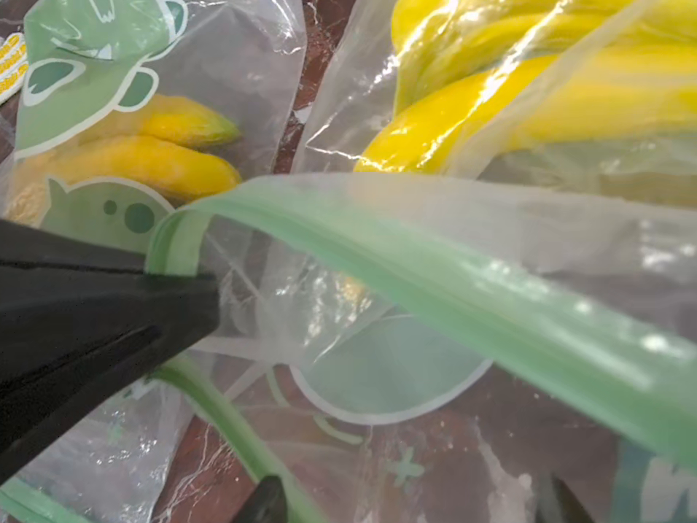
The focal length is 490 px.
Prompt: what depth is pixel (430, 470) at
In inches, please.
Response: 7.7

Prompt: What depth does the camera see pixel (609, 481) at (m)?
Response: 0.167

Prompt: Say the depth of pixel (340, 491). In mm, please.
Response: 210

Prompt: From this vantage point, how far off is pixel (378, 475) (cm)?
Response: 20.6

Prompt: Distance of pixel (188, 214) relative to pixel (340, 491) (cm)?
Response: 13.5

